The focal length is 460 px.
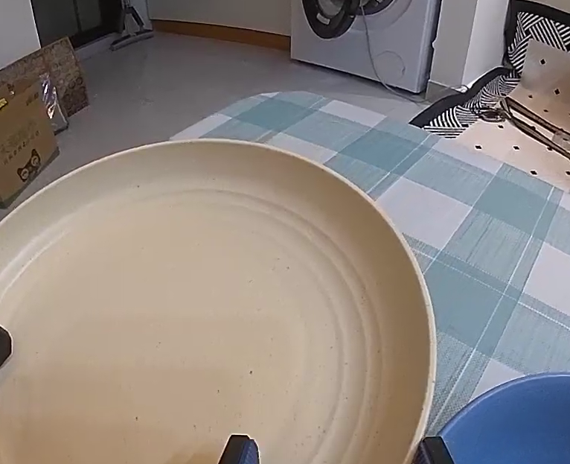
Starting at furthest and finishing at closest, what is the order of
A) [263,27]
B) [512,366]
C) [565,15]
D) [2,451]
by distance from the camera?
[263,27]
[565,15]
[512,366]
[2,451]

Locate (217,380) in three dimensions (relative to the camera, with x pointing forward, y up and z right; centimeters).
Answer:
(15.2, -5.1, -2.4)

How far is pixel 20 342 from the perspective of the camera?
16.5 centimetres

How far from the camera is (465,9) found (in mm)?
1367

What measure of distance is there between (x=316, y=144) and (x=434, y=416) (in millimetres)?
322

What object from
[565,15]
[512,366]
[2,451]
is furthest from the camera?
[565,15]

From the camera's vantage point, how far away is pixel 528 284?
1.072 feet

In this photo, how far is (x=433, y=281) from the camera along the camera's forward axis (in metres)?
0.331

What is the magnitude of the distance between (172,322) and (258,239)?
0.048 m

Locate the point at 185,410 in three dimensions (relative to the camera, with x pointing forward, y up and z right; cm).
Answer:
(14.6, -6.0, -3.5)

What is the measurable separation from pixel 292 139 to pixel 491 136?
1181 millimetres

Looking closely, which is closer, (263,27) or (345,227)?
(345,227)

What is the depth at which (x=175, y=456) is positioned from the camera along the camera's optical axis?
13.7cm

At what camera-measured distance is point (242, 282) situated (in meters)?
0.176

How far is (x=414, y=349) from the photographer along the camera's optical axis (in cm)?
13.6

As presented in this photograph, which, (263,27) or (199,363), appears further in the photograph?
(263,27)

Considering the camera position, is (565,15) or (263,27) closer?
(565,15)

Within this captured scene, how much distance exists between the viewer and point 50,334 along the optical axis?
0.169 metres

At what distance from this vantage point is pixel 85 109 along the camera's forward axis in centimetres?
176.8

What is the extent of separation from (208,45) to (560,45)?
1.675 meters

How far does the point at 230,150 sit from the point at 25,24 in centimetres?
181.0

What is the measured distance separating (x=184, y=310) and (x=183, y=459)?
57 mm

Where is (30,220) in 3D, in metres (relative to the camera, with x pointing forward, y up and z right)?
(0.188, 0.011, -0.117)
